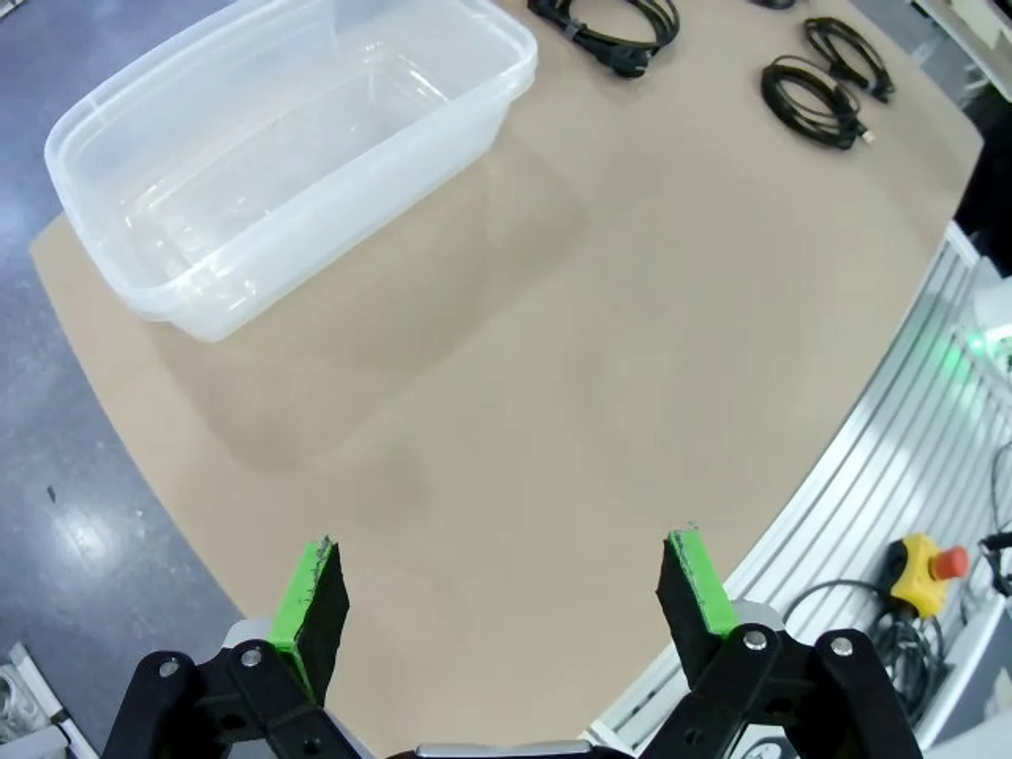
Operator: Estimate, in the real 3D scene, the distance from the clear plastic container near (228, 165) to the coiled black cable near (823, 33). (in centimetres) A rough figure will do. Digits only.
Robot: 77
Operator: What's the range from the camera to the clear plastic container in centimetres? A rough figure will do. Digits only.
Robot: 41
